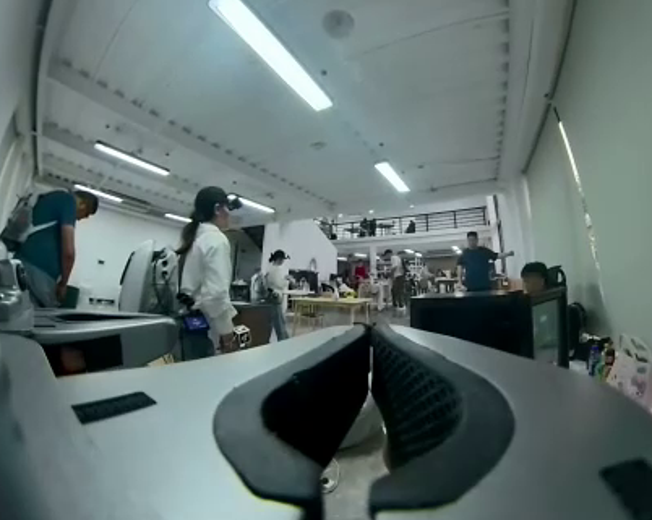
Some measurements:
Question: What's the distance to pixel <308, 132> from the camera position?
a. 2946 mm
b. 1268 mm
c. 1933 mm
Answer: a

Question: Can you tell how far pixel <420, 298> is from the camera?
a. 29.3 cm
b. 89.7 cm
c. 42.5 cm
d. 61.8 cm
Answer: b

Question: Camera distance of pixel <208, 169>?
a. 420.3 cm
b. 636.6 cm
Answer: a

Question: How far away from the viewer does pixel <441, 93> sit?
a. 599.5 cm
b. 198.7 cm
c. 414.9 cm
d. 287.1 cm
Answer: b

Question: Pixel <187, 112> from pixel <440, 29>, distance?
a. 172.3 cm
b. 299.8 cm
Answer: b

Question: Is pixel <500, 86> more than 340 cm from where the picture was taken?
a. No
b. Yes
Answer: a

